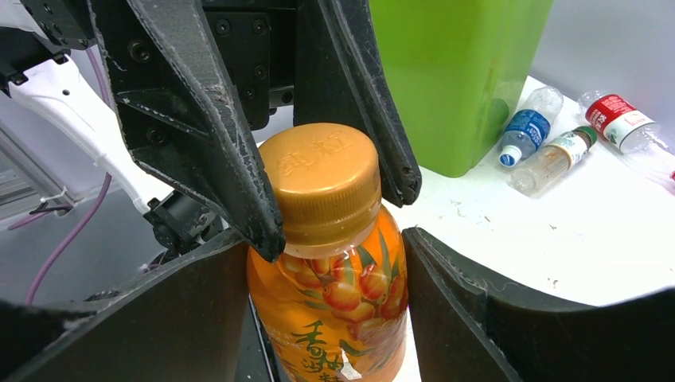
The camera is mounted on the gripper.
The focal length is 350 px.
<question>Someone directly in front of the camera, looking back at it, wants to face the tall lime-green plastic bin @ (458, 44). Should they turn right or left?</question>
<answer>left</answer>
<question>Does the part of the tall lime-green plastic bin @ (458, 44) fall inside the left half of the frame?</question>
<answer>no</answer>
